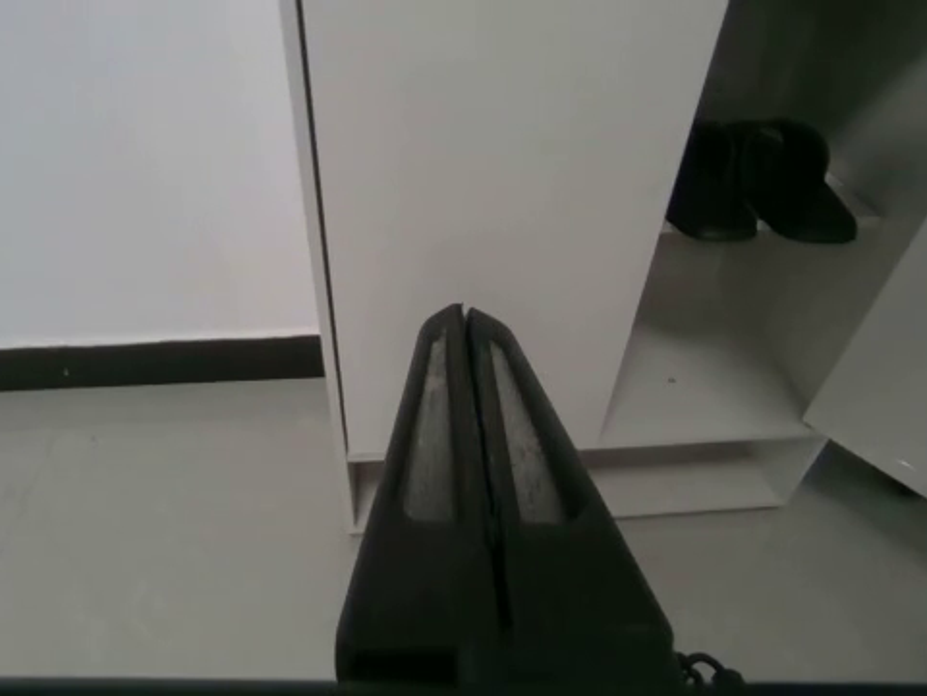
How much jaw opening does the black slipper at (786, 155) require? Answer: 7.0 cm
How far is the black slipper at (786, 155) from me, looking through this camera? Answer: 53.6 cm
